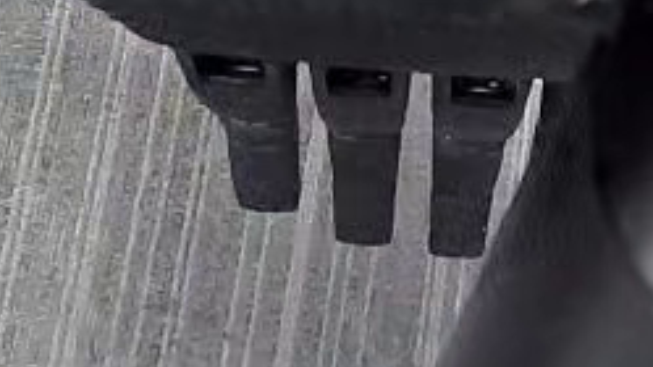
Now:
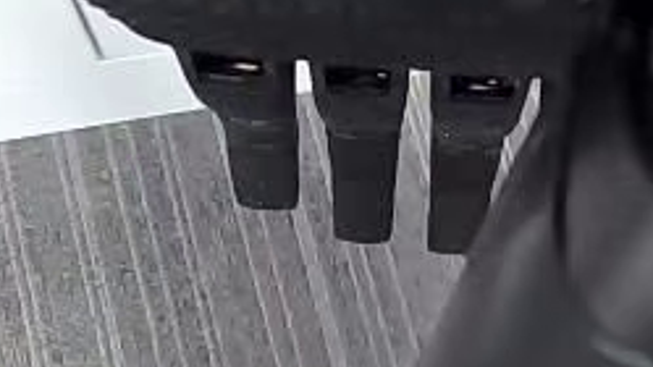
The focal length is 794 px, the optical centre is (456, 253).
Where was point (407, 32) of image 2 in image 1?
on the gripper
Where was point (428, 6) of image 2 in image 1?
on the gripper
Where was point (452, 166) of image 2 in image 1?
on the gripper
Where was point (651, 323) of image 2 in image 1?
on the gripper
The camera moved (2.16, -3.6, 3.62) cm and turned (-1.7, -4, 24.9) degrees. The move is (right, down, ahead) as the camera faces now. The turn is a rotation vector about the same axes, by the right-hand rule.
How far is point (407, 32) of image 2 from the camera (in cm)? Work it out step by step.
In image 1: it moves with the camera, so can't triangulate
Depth ≈ 7.3 cm
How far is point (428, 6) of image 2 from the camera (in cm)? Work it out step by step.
In image 1: it moves with the camera, so can't triangulate
Depth ≈ 6.5 cm
